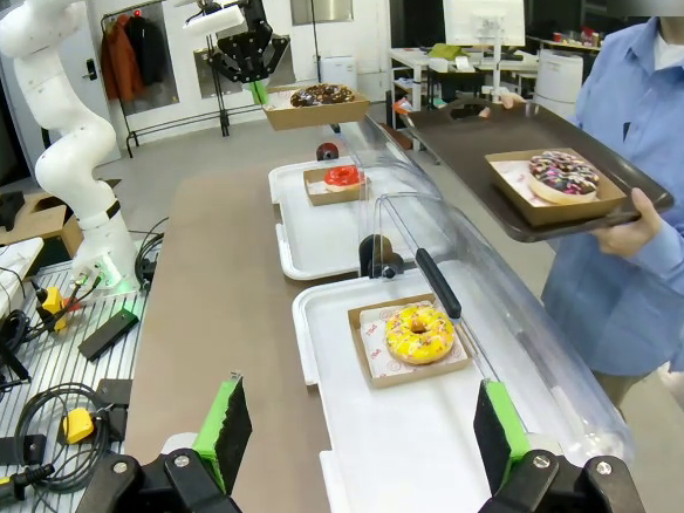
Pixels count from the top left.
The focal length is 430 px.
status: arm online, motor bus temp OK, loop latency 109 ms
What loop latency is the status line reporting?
109 ms

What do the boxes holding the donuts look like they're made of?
They look like brown cardboard.

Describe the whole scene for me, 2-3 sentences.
Gripper fingers with green edges frame the bottom of the view, over a brown work surface and white trays with clear covers. Boxed donuts sit on the trays, another box is held up by a second gripper, and a person in a blue shirt holds a dark tray with one more. A white robot arm, loose cables and a coat rack are on the left, with desks and a monitor in the background.

The yellow sprinkled donut @ (x=419, y=334) — depth?
21.8 inches

Which is closer to where the photo was taken from, point (x=322, y=428) or point (x=261, y=499)?
point (x=261, y=499)

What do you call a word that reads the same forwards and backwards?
It's called a palindrome.

Does the camera see point (x=207, y=187) from a shorter distance than point (x=453, y=68)? Write 1 for yes and 0 for no.
1

How far away from the viewer does point (x=268, y=190) sit?
38.9 inches

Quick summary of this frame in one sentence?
A robot workspace with donuts in small cardboard boxes, a white robot arm at the left and a person holding a tray at the right.

